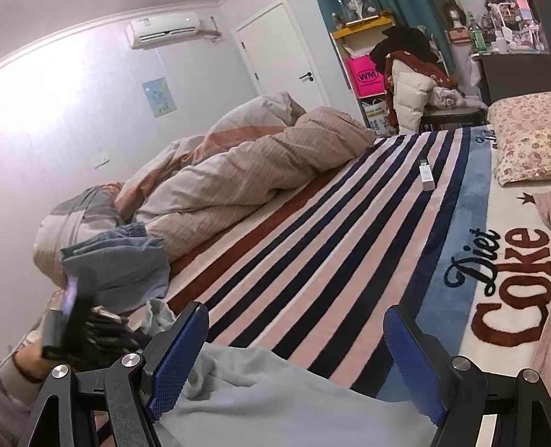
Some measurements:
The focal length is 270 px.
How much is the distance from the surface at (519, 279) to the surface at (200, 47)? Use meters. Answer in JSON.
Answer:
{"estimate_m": 3.563}
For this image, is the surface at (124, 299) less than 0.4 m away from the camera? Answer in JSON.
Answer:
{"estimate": false}
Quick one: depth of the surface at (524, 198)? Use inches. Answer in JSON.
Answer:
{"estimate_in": 13.5}
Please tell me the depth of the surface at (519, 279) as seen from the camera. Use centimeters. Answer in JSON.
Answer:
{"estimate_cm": 23.6}
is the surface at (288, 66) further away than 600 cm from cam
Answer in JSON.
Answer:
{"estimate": false}
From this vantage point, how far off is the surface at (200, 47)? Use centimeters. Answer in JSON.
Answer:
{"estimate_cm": 271.4}
